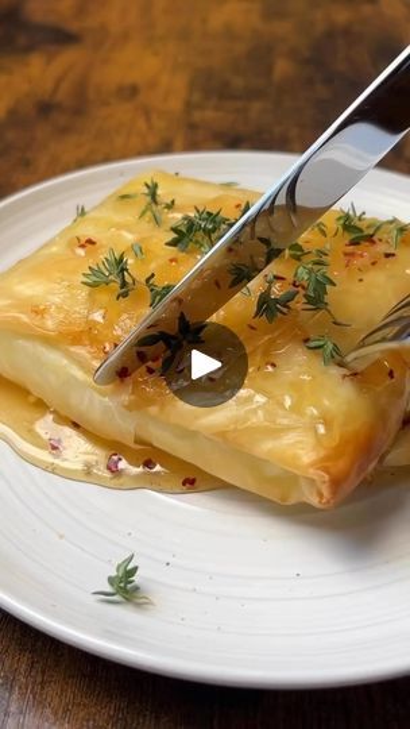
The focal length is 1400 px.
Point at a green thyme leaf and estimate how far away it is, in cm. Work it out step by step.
Location: (198, 230)
Edges: (166, 243), (228, 218)
Size in pixels = √((228 − 166)² + (243 − 218)²) = 67 px
Actual size ≈ 2.2 cm
Depth = focal length × actual size / size in pixels = 1400 × 2.2 / 67 = 46.0 cm
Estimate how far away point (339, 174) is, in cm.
41.5
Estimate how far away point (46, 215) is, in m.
0.539
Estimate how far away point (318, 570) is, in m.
0.402
